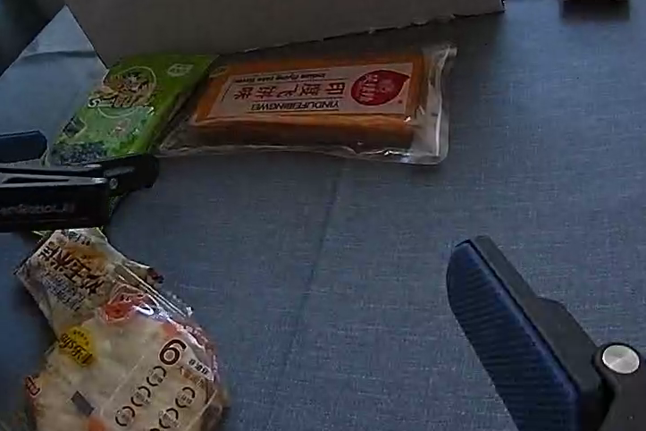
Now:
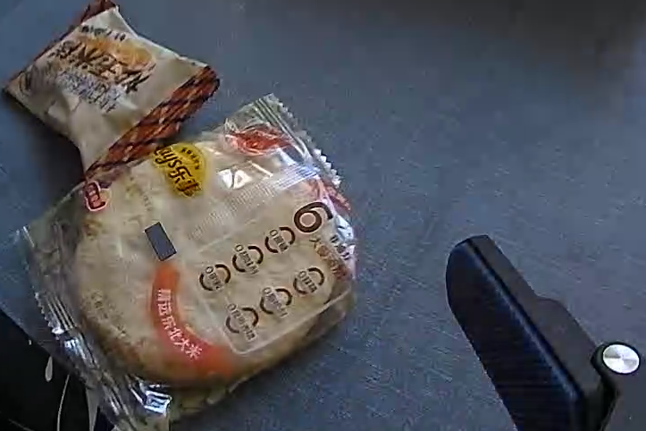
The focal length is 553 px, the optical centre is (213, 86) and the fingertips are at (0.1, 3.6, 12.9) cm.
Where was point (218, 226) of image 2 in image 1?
[114, 379]
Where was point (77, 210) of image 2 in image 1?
[35, 398]
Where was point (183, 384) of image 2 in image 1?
out of view
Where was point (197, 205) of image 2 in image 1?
[97, 369]
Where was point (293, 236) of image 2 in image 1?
[164, 370]
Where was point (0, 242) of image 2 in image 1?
out of view
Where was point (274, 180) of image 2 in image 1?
[140, 333]
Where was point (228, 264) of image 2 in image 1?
[130, 404]
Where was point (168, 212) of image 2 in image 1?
[80, 381]
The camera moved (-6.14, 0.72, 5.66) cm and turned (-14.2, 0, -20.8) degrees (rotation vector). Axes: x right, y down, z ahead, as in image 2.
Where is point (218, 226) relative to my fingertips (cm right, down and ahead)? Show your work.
Match in image 1: (114, 379)
Lens distortion: too large to triangulate
Estimated depth ~ 14.3 cm
Right of the camera = (x - centre x) * depth / focal length = (218 - 213) * 14.3 / 553 = 0.1 cm
Down from the camera = (y - centre y) * depth / focal length = (226 - 86) * 14.3 / 553 = 3.6 cm
From the fingertips = (right, down, depth) - fingertips = (0.1, 3.6, 14.3) - (0.1, 3.6, 12.9) = (0.0, 0.0, 1.4) cm
Would the fingertips close on that exact spot? maybe
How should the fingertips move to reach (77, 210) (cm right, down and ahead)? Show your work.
Match in image 1: (35, 398)
Lens distortion: too large to triangulate
Estimated depth ~ 16.2 cm
Right of the camera ~ -4.1 cm
Down from the camera ~ 3.8 cm
From the fingertips = (right, down, depth) - fingertips = (-4.1, 3.8, 16.2) - (0.1, 3.6, 12.9) = (-4.2, 0.2, 3.3) cm
Would the fingertips close on that exact spot? no
